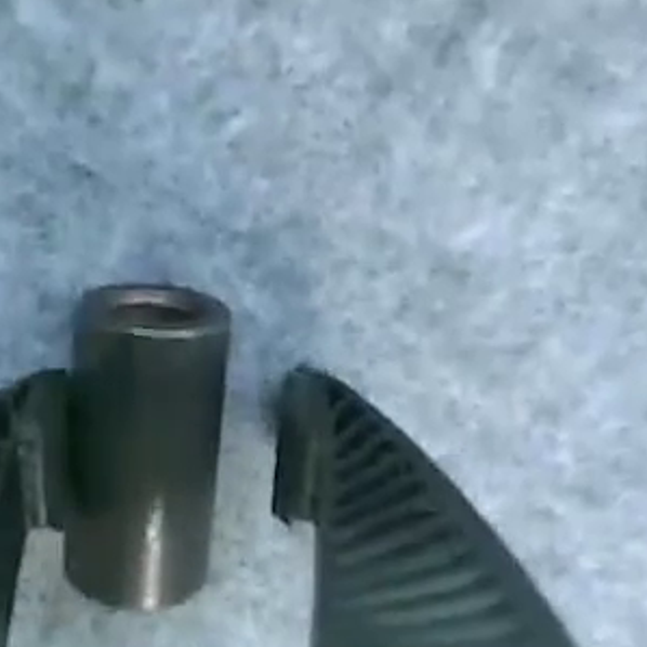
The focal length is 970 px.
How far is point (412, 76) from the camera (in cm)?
12.4
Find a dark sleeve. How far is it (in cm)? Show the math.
Pixel: (150, 446)
Endpoints: (119, 607), (155, 287)
Size in pixels = sqrt((155 - 119)^2 + (607 - 287)^2) = 322 px
Real size ≈ 4.0 cm
Distance = focal length * real size / size in pixels = 970 * 4.0 / 322 = 12.0 cm
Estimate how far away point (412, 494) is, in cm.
10.2
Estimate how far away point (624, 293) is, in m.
0.130
